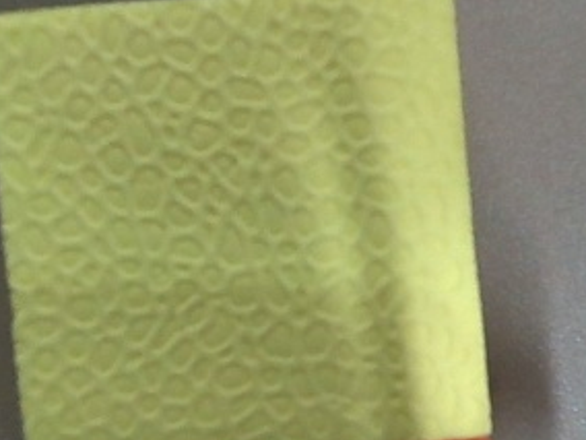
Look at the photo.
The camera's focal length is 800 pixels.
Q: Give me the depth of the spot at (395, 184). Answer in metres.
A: The depth is 0.097 m.
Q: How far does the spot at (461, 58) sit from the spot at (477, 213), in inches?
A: Estimated: 1.2 in.
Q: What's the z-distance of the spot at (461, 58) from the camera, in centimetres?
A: Looks like 16.1 cm.
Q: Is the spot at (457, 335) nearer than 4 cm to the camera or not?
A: No
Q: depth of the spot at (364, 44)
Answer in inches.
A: It's 3.8 in away.
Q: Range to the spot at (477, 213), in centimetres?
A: About 16.1 cm.
